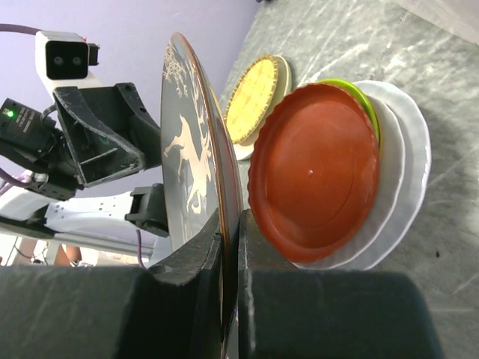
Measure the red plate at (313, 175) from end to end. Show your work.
Physical span ≈ 16.9 cm
Edges: (299, 262), (327, 84)
Span in the image = √((327 - 299)² + (262 - 84)²) = 180 px
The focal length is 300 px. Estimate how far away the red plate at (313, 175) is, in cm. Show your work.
Distance from the camera = focal length × physical span / span in the image = 300 × 16.9 / 180 = 28.2 cm
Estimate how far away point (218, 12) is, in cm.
74.9
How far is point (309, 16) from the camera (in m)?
0.514
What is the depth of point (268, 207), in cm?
34.4
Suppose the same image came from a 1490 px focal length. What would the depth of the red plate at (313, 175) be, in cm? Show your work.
Distance from the camera = focal length × physical span / span in the image = 1490 × 16.9 / 180 = 139.9 cm
